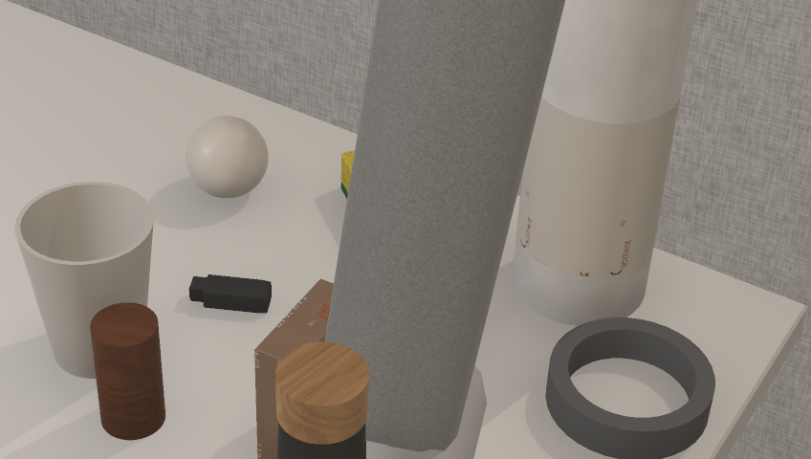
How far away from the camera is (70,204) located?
35.62 inches

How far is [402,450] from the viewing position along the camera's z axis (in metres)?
0.693

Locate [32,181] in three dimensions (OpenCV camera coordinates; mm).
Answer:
(-261, -34, 1066)

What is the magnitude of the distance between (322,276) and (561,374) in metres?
0.185

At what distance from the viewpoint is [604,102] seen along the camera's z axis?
86.3 centimetres

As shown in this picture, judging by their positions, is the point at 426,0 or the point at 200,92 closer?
the point at 426,0

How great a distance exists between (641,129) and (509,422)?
0.188m

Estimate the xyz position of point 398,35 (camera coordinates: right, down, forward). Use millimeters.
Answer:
(-3, -72, 568)

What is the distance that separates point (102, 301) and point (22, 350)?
0.093 m

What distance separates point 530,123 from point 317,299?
0.894ft

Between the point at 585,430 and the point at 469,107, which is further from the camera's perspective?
the point at 585,430

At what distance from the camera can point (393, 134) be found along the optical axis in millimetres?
592

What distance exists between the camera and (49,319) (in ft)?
2.908

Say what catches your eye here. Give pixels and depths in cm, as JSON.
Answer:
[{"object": "cylinder", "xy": [128, 370], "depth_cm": 84.0}, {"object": "ball", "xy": [227, 157], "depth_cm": 102.0}]

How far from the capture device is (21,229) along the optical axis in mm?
870

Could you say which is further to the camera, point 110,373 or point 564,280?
point 564,280

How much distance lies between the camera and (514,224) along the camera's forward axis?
1.048m

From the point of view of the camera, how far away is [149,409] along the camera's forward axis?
2.837 feet
